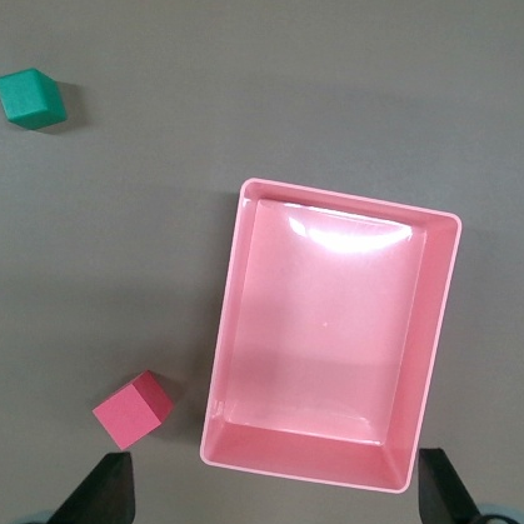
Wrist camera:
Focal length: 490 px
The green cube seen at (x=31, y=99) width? 2.5 inches
